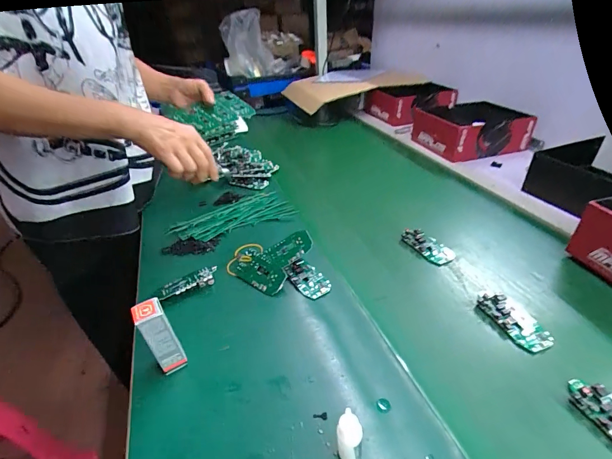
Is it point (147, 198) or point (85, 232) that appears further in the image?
point (147, 198)

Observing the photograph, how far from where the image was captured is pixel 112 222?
25.54 inches

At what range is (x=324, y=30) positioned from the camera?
4.834 ft

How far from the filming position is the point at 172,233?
2.126 feet

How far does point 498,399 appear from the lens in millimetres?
375

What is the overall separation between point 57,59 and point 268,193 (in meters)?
0.424

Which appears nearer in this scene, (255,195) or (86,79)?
(86,79)

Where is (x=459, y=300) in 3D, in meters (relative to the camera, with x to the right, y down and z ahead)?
(0.217, 0.100, 0.481)

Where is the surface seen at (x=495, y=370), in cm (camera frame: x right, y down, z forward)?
(22.3, 16.6, 40.0)

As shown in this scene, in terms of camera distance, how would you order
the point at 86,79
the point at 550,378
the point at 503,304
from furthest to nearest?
1. the point at 86,79
2. the point at 503,304
3. the point at 550,378

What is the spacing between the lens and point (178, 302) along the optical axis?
0.501 metres

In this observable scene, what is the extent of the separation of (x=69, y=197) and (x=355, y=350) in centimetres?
57.3

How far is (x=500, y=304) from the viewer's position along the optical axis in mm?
457

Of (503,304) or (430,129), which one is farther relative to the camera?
(430,129)

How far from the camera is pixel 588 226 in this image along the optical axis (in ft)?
1.638

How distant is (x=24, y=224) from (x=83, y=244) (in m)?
0.111

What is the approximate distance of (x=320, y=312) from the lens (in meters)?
0.462

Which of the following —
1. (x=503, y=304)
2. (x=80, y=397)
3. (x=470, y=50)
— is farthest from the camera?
(x=80, y=397)

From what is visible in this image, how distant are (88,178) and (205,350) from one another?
0.405m

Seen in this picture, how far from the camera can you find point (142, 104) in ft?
2.311

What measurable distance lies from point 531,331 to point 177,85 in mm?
777

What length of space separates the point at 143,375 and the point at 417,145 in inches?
34.11

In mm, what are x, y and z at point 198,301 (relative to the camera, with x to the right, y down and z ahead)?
(-158, 106, 503)
